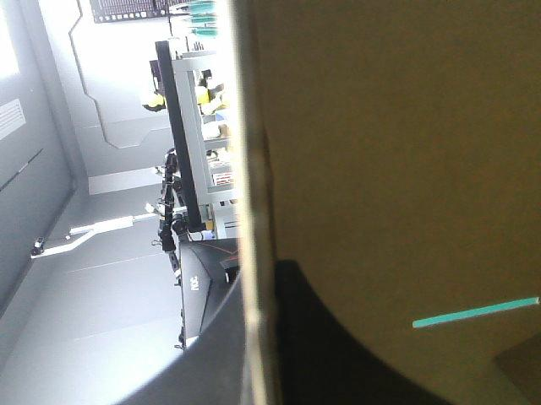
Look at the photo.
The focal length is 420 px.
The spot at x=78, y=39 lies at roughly 116.2 inches from the camera.
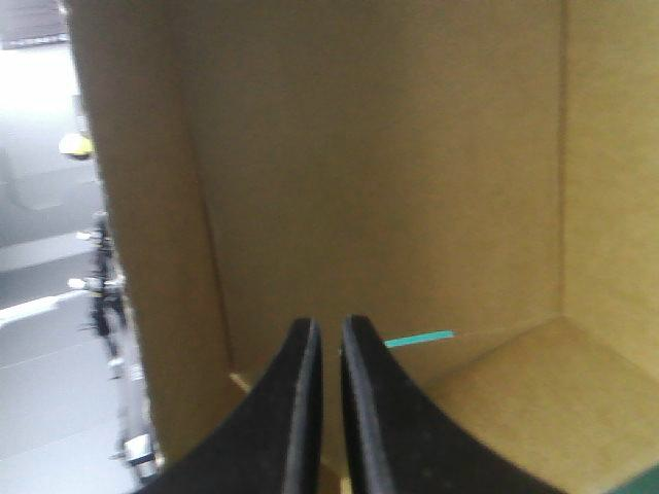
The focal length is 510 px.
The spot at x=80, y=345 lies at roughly 124.9 inches from the camera.
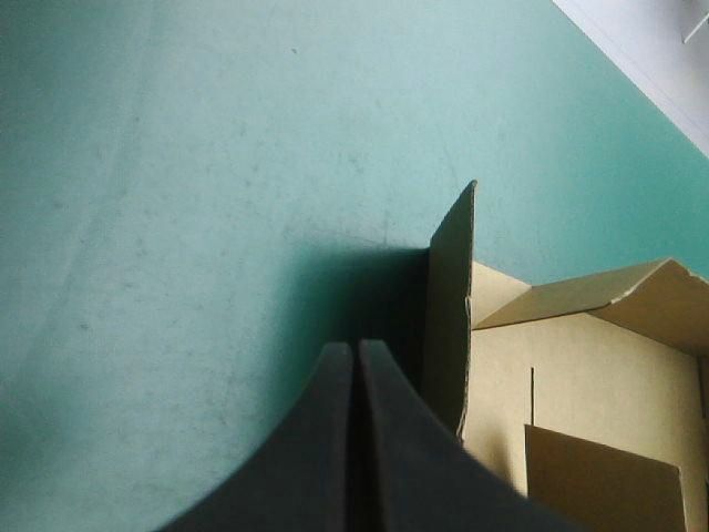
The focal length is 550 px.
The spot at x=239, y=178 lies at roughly 11.4 inches from the camera.
